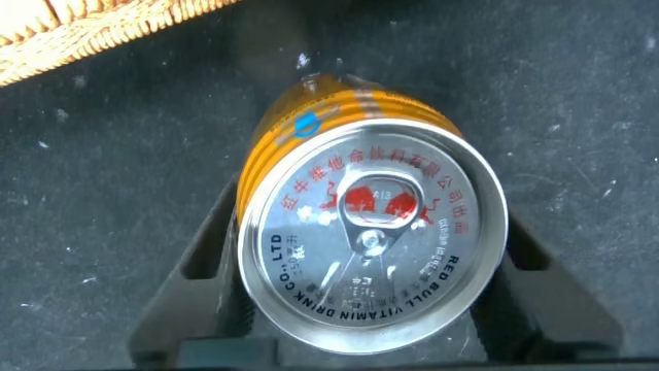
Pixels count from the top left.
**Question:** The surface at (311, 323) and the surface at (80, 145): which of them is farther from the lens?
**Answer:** the surface at (80, 145)

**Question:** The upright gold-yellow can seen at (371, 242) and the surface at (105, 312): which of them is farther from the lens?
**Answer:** the surface at (105, 312)

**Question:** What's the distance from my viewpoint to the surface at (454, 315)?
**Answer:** 8.4 centimeters

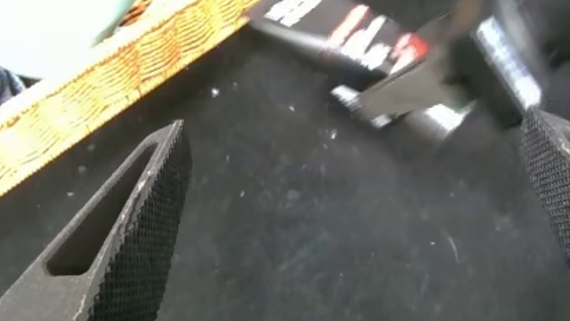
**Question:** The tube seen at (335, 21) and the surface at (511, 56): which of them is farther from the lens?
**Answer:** the tube seen at (335, 21)

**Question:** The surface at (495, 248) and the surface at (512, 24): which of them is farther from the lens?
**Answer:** the surface at (495, 248)

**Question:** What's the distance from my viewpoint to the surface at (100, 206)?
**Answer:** 8.9 centimeters

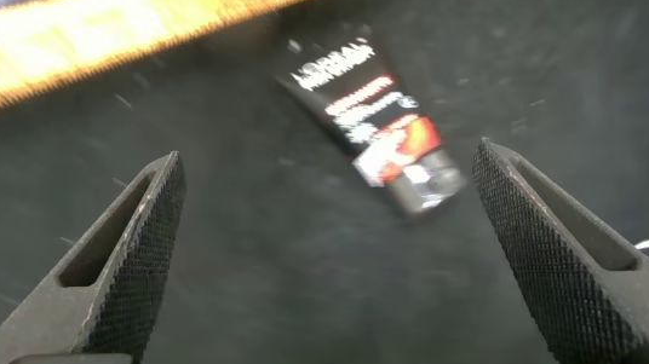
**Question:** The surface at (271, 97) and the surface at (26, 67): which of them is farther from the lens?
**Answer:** the surface at (271, 97)

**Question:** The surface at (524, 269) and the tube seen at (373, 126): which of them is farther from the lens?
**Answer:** the tube seen at (373, 126)

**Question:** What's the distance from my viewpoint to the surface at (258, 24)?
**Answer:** 25.8 centimeters

